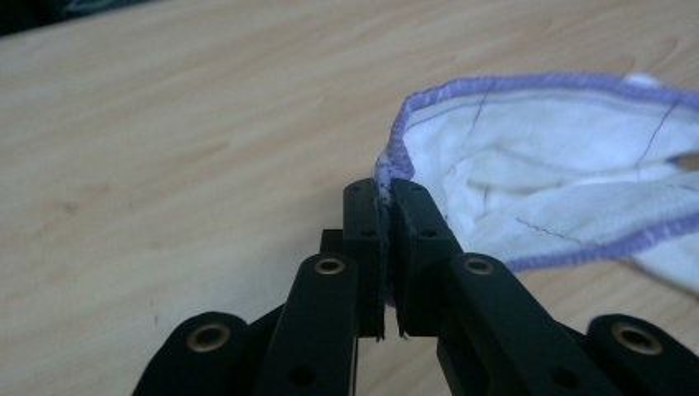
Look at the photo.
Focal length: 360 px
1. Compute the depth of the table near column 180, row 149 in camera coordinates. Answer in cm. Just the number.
22.4
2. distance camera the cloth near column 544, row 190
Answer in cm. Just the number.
19.3
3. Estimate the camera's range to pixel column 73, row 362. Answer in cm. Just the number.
15.8
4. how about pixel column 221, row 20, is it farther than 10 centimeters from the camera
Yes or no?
yes
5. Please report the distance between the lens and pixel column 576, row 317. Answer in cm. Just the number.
16.4
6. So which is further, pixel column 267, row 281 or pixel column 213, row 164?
pixel column 213, row 164
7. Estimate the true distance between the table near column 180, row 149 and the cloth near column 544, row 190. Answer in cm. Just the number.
21.6
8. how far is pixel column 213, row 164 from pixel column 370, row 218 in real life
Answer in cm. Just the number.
15.8
